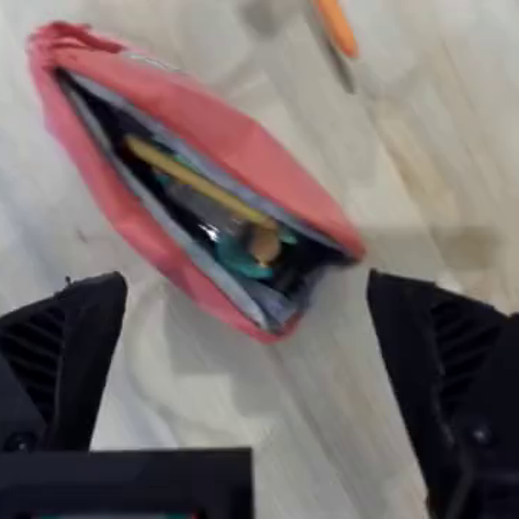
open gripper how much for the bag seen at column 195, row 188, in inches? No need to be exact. Approximately 4in.
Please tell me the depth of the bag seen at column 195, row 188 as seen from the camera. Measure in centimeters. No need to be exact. Depth: 33cm.
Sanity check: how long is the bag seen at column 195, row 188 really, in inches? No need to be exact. Looks like 8in.
